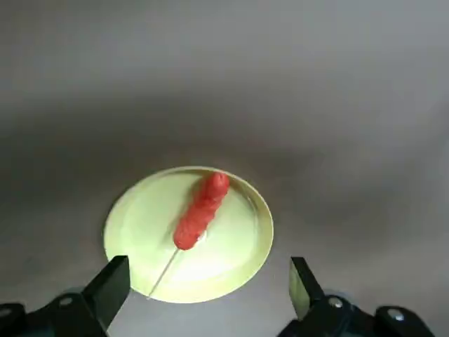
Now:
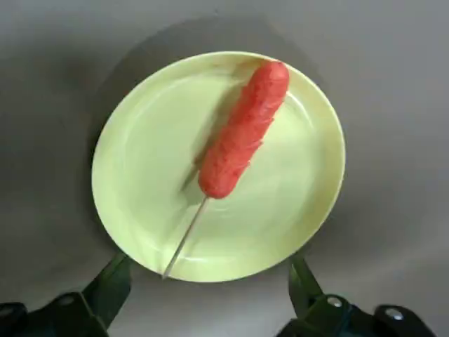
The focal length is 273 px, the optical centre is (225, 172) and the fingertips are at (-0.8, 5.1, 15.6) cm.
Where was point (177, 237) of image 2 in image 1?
[158, 272]
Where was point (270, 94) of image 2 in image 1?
[215, 193]
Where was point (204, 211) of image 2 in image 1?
[177, 255]
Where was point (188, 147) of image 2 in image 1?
[168, 216]
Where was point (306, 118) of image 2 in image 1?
[248, 199]
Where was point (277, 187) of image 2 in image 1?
[231, 239]
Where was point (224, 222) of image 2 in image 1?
[192, 262]
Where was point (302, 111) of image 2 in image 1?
[245, 195]
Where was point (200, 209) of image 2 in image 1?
[174, 255]
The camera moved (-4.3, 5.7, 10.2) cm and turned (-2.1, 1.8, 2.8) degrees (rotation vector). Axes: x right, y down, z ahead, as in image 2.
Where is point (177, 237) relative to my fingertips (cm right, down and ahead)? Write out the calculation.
In image 1: (158, 272)
Lens distortion: small
Without the rotation = (158, 272) rotated by (2.1, -1.8, -2.8) degrees = (154, 265)
Disparity in y = 265 - 237 = 28 px
Pixels from centre = 265 - 172 = 93 px
Depth = (focal length × move down - pixels from centre × move ahead) / disparity = (273 × 5.7 - 93 × 10.2) / 28 = (1556.1 - 948.6) / 28 = 607.5 / 28 = 21.7 cm
Right of the camera = (x - centre x) × depth / focal length = (177 - 225) × 21.7 / 273 = -3.8 cm
Down from the camera = (y - centre y) × depth / focal length = (237 - 172) × 21.7 / 273 = 5.2 cm
Offset = (right, down, depth) - fingertips = (-3.8, 5.2, 21.7) - (-0.8, 5.1, 15.6) = (-3.0, 0.1, 6.1) cm
Between the fingers? no
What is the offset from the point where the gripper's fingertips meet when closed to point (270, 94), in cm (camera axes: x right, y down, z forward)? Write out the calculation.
In image 1: (215, 193)
Lens distortion: small
Without the rotation = (215, 193) rotated by (2.1, -1.8, -2.8) degrees = (207, 184)
Disparity in y = 184 - 94 = 90 px
Pixels from centre = 184 - 172 = 12 px
Depth = (focal length × move down - pixels from centre × move ahead) / disparity = (273 × 5.7 - 12 × 10.2) / 90 = (1556.1 - 122.4) / 90 = 1433.7 / 90 = 15.9 cm
Right of the camera = (x - centre x) × depth / focal length = (270 - 225) × 15.9 / 273 = 2.6 cm
Down from the camera = (y - centre y) × depth / focal length = (94 - 172) × 15.9 / 273 = -4.5 cm
Offset = (right, down, depth) - fingertips = (2.6, -4.5, 15.9) - (-0.8, 5.1, 15.6) = (3.4, -9.6, 0.3) cm
Between the fingers? no
